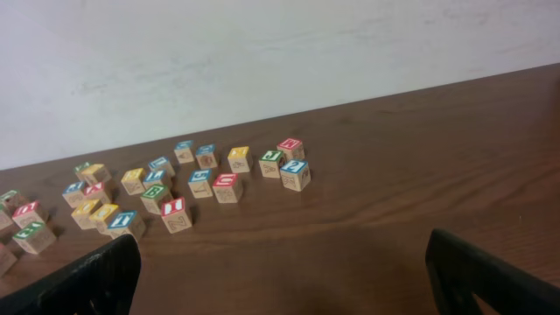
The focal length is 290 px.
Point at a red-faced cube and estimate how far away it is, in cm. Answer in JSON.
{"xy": [228, 187], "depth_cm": 37.9}
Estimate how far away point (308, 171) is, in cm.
38.6
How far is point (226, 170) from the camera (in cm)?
47.4
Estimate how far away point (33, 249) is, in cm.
37.7
